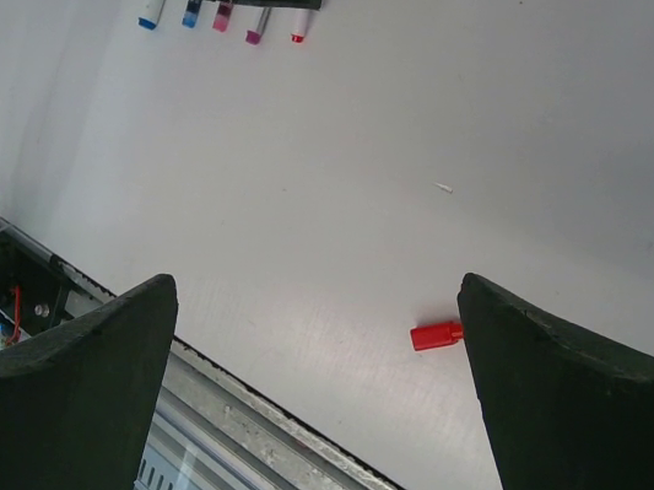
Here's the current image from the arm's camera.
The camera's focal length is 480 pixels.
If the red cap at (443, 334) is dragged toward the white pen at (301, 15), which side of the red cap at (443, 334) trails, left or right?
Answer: right
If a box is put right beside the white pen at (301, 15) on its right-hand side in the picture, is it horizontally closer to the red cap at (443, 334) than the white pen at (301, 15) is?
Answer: yes
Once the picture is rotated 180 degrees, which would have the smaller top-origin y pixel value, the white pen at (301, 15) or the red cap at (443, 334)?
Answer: the red cap
